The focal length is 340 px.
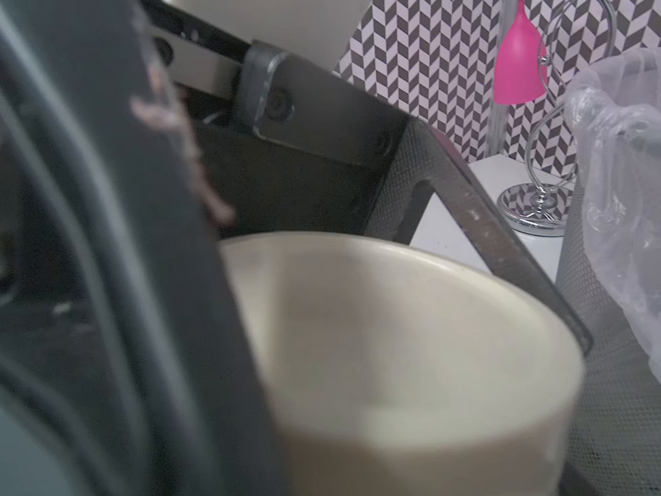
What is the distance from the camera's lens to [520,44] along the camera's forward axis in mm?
519

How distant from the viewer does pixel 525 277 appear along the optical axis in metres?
0.083

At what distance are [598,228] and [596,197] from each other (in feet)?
0.049

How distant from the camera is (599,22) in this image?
1.825 ft

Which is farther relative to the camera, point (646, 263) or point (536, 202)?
point (536, 202)

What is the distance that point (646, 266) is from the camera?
0.148 meters

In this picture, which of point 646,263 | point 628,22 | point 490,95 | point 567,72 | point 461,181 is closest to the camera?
point 461,181

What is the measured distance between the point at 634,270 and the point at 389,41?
59.7cm

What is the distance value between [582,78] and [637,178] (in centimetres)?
9.2

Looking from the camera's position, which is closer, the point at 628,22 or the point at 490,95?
the point at 628,22

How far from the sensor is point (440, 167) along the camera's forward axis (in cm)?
10.4

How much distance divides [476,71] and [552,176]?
0.861 feet

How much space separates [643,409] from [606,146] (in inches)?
5.46

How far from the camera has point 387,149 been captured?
0.118 m

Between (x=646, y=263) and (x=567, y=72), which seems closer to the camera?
(x=646, y=263)

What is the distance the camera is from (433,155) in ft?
0.350

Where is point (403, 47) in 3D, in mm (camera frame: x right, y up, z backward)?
(139, 356, -637)

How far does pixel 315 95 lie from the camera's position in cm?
9.2

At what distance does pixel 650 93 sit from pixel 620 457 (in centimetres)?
22.4

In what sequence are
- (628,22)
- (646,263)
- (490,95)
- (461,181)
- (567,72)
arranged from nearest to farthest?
1. (461,181)
2. (646,263)
3. (628,22)
4. (567,72)
5. (490,95)

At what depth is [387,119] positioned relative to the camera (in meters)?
0.112

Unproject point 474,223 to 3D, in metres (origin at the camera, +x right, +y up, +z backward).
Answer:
(0.040, 0.006, -0.094)

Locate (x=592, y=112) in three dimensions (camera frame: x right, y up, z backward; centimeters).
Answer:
(13.8, 6.7, -17.7)
